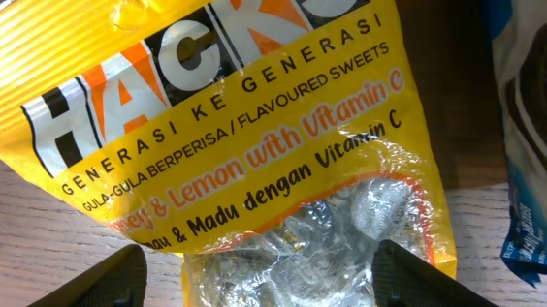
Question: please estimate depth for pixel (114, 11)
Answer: 7.3cm

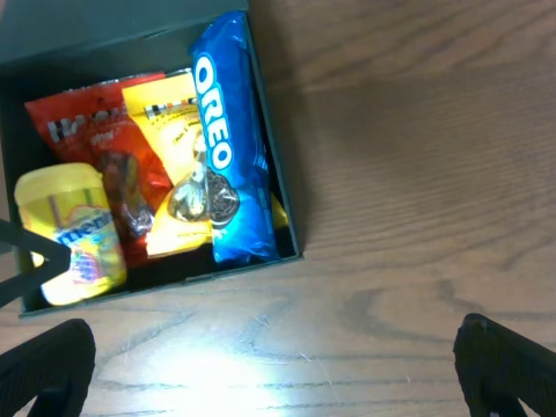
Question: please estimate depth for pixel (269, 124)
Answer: 24.2cm

